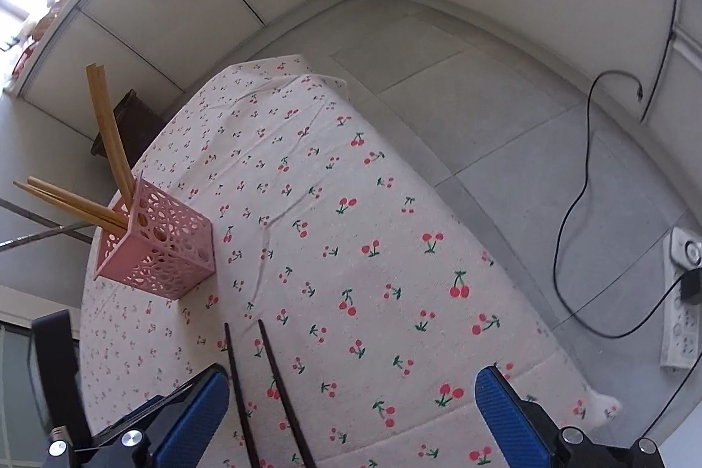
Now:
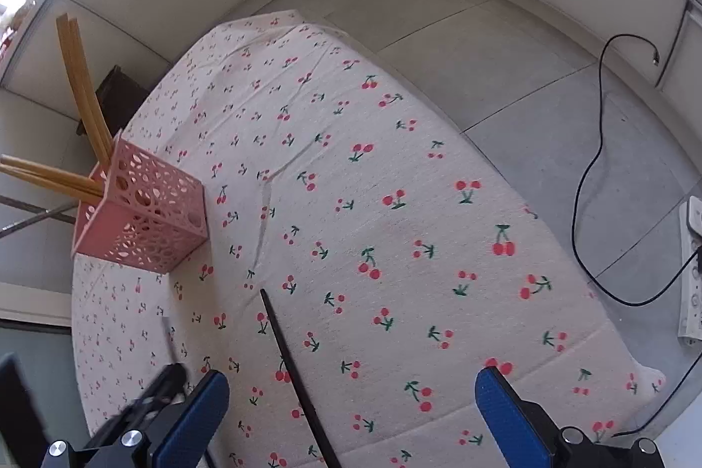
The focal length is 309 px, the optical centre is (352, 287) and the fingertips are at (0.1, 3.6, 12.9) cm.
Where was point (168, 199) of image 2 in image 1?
[181, 235]
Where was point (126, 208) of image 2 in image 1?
[146, 242]
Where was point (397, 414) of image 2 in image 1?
[366, 428]
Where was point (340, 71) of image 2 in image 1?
[334, 126]
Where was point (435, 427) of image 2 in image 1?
[398, 441]
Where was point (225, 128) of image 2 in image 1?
[232, 173]
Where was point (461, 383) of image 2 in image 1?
[419, 404]
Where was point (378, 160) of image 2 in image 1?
[360, 213]
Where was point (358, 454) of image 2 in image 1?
[333, 462]
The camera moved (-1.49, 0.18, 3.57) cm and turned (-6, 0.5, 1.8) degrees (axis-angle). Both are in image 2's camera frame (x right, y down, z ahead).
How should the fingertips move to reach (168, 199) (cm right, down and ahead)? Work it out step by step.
Match in image 1: (181, 235)
Lens distortion: too large to triangulate
Estimated depth ≈ 20.3 cm
Right of the camera ≈ -14.4 cm
Down from the camera ≈ -6.9 cm
Offset = (right, down, depth) − fingertips = (-14.4, -6.9, 20.3) − (0.1, 3.6, 12.9) = (-14.5, -10.5, 7.4) cm
Between the fingers? no
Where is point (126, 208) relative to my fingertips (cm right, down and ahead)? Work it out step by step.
Match in image 1: (146, 242)
Lens distortion: too large to triangulate
Estimated depth ≈ 16.1 cm
Right of the camera ≈ -15.1 cm
Down from the camera ≈ -5.3 cm
Offset = (right, down, depth) − fingertips = (-15.1, -5.3, 16.1) − (0.1, 3.6, 12.9) = (-15.2, -8.9, 3.2) cm
Between the fingers? no
